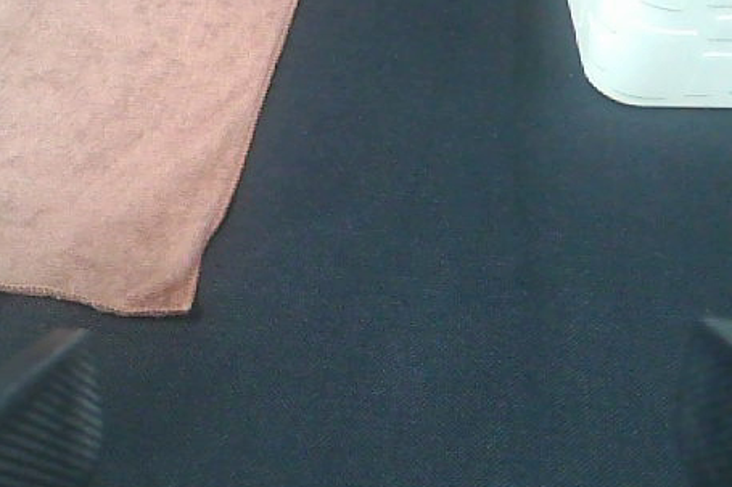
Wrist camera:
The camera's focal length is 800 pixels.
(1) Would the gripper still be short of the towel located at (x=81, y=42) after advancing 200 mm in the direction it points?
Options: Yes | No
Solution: Yes
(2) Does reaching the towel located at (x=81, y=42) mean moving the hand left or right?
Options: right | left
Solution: left
